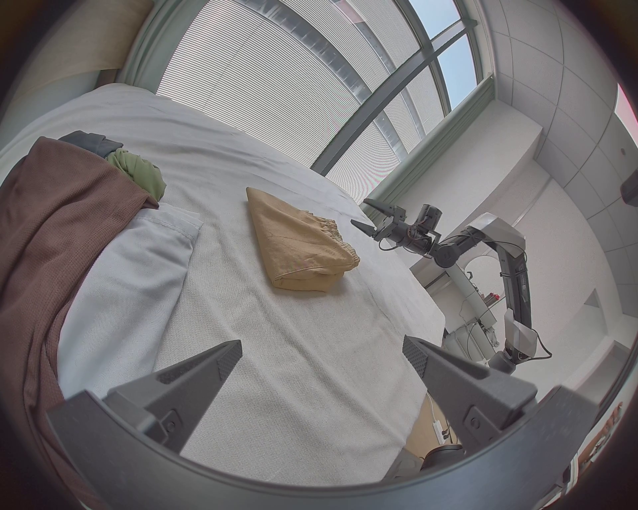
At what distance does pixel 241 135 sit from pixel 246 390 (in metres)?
1.07

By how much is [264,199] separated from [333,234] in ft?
0.62

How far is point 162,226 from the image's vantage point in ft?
0.55

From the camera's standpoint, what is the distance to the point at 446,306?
206.3 cm

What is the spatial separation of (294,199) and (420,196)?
191.3cm

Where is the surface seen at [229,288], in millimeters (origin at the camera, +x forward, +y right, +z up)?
(221, -125, -46)

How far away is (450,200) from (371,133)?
47.27 inches

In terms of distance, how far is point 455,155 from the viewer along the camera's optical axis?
1586 millimetres

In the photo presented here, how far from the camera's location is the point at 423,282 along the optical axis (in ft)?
7.59

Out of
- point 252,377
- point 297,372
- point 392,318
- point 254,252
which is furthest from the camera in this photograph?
point 392,318

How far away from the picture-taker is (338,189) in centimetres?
142.5

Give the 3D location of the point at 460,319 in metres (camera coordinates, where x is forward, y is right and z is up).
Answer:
(1.915, 1.998, -0.906)

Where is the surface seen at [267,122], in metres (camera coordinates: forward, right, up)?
(0.992, -0.360, 0.926)

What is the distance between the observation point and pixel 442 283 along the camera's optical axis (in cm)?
210.0

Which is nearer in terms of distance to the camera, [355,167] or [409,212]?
[355,167]

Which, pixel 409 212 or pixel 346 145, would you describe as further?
pixel 409 212

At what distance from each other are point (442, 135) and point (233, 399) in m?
2.45

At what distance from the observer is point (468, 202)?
152.9 cm

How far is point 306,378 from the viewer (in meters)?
0.20

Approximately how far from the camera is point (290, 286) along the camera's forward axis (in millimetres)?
289

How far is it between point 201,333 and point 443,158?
260.8cm

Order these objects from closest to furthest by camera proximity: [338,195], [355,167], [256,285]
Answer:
[256,285] → [338,195] → [355,167]

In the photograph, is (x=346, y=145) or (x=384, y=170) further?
(x=384, y=170)
